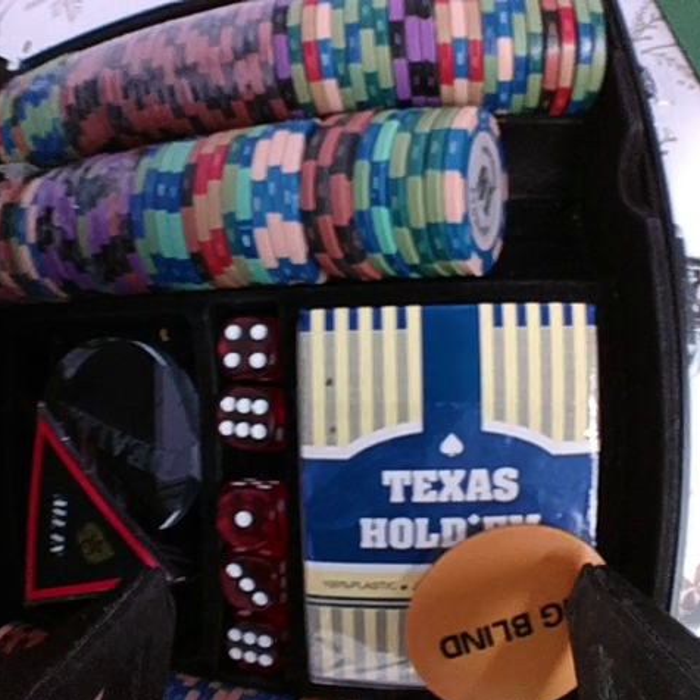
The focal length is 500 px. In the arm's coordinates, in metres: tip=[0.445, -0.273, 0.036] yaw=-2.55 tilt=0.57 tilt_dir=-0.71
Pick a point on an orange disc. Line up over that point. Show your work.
Orange disc: at (486, 624)
Where the gripper would land: (378, 584)
Gap right in the picture ≈ 0.024 m
Gap up in the picture ≈ -0.009 m
Picture right, in the arm's axes = (cos(yaw), sin(yaw)) = (cos(-2.55), sin(-2.55)) = (-0.830, -0.558)
Picture up, in the arm's axes = (-sin(yaw), cos(yaw)) = (0.558, -0.830)
Move = gap right × picture right + gap up × picture up = 0.024 × (-0.830, -0.558) + (-0.009) × (0.558, -0.830) = (-0.025, -0.006) m
Goal = tip + move = (0.445, -0.273) + (-0.025, -0.006) = (0.420, -0.279) m
Length of the move = √((-0.025)² + (-0.006)²) = 0.026 m
Lined up before the move (within 0.02 m)? 0.026 ≥ 0.02, so no
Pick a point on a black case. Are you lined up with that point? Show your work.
Black case: at (590, 231)
Where the gripper would land: (378, 584)
Gap right in the picture ≈ 0.053 m
Gap up in the picture ≈ 0.082 m
Picture right, in the arm's axes = (cos(yaw), sin(yaw)) = (cos(-2.55), sin(-2.55)) = (-0.830, -0.558)
Picture up, in the arm's axes = (-sin(yaw), cos(yaw)) = (0.558, -0.830)
Move = gap right × picture right + gap up × picture up = 0.053 × (-0.830, -0.558) + 0.082 × (0.558, -0.830) = (0.002, -0.098) m
Goal = tip + move = (0.445, -0.273) + (0.002, -0.098) = (0.447, -0.371) m
Length of the move = √(0.002² + (-0.098)²) = 0.098 m
Lined up (within 0.02 m)? 0.098 ≥ 0.02, so no
